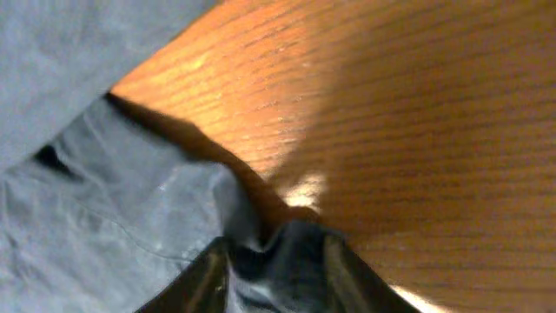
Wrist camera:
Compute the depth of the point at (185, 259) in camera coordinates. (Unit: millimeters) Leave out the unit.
116
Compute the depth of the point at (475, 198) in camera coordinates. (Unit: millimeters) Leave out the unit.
77
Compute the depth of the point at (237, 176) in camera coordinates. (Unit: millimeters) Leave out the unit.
107
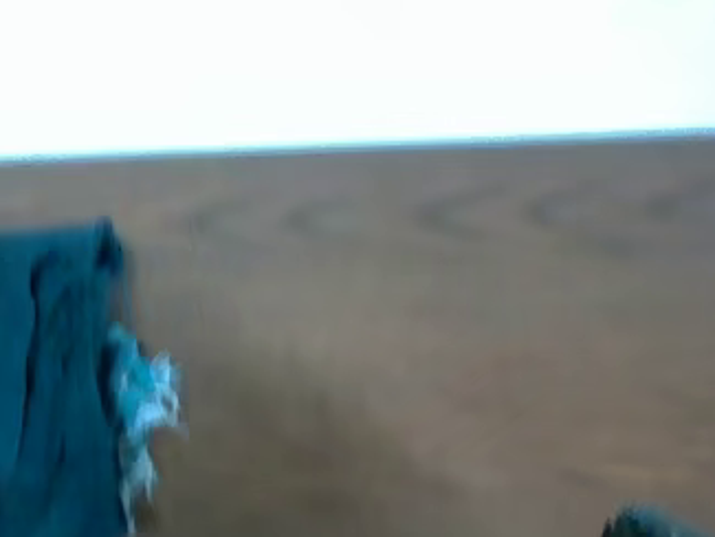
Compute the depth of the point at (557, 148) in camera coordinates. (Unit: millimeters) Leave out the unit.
696
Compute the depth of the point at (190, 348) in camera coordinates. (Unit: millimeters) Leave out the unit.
504
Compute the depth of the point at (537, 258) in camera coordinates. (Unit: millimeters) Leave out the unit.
594
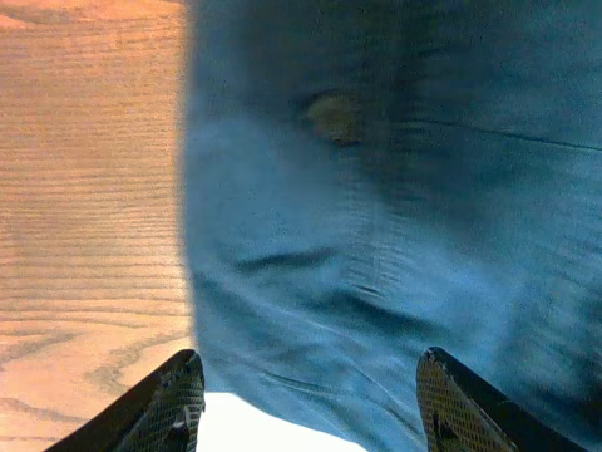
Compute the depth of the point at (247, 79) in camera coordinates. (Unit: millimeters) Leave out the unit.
221
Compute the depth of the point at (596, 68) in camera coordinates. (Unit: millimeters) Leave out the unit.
206
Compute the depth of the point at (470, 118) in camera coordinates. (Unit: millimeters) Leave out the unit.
222
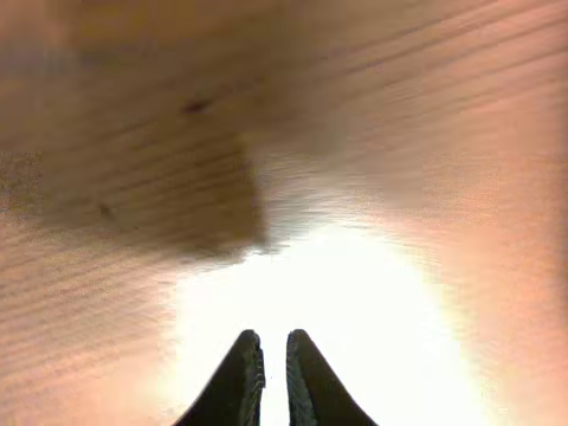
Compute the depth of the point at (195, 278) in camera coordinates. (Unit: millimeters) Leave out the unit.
113
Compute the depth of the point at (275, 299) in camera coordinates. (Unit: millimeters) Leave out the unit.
118
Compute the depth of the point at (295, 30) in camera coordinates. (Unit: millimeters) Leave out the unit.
94
